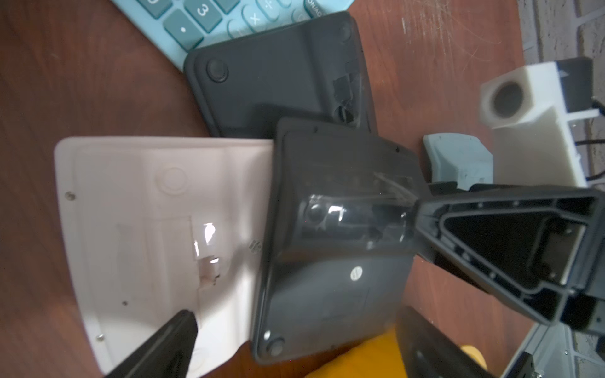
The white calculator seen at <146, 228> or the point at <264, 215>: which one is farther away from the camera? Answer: point at <264, 215>
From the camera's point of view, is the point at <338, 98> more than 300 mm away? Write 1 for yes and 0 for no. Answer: 0
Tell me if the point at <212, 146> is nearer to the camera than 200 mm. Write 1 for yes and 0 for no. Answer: 1
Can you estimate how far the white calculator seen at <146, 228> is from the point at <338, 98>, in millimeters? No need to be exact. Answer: 134
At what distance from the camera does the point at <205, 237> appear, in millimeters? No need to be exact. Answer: 106
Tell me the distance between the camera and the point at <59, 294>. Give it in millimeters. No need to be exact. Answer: 110
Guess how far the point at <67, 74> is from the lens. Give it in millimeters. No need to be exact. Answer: 111
